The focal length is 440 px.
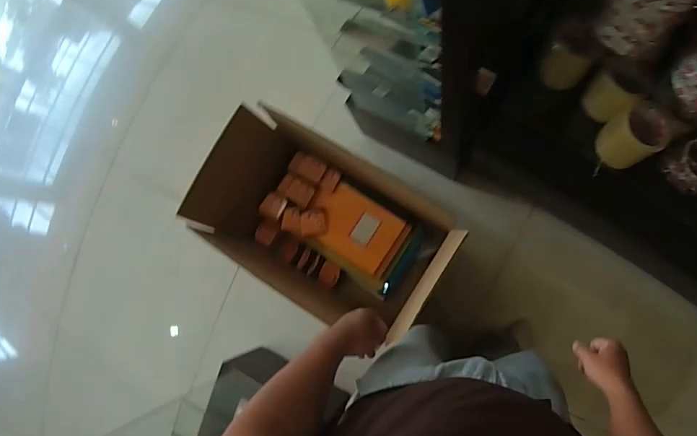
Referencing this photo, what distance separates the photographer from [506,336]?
121.7cm

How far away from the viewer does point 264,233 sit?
1.376 meters

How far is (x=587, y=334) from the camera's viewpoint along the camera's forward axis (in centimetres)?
124.0

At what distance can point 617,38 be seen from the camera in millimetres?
512

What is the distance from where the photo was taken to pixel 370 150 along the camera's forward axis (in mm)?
1393

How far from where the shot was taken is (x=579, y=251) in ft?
4.285

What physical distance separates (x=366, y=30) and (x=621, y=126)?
526mm

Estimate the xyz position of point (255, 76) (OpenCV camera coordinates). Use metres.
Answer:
(-0.352, -0.521, 1.547)

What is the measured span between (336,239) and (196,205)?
0.435m

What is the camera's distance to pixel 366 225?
130.3 centimetres

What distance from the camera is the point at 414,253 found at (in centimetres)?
137.8

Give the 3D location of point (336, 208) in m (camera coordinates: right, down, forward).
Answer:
(-0.037, -0.028, 1.325)

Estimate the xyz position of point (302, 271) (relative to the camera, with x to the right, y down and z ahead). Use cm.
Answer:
(-14.6, 16.8, 140.4)

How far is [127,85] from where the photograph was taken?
82.01 inches
